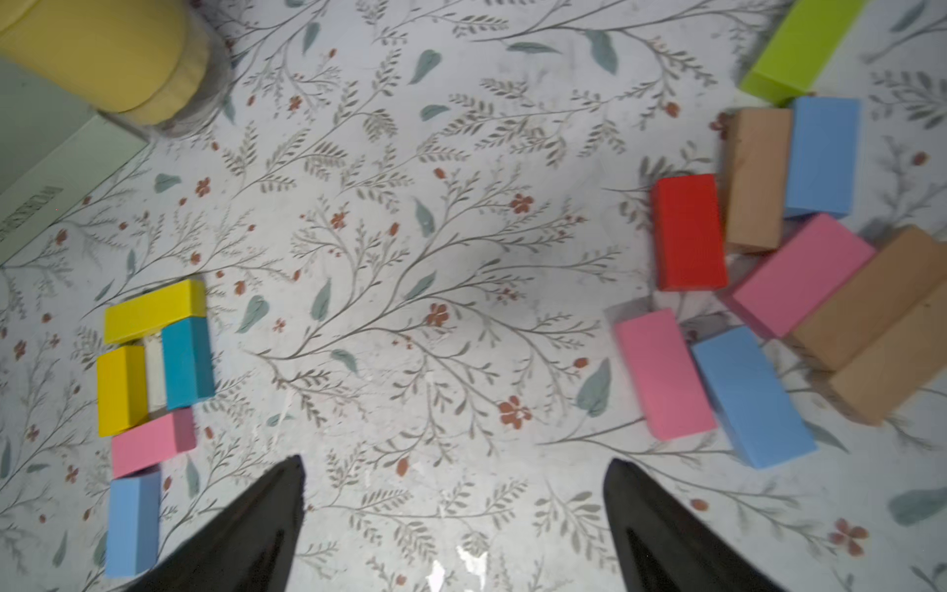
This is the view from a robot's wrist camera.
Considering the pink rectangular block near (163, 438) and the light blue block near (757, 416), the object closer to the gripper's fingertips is the light blue block.
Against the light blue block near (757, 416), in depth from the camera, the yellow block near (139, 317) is farther.
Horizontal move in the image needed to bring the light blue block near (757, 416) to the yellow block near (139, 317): left.
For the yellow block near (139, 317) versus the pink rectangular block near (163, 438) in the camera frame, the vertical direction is up.
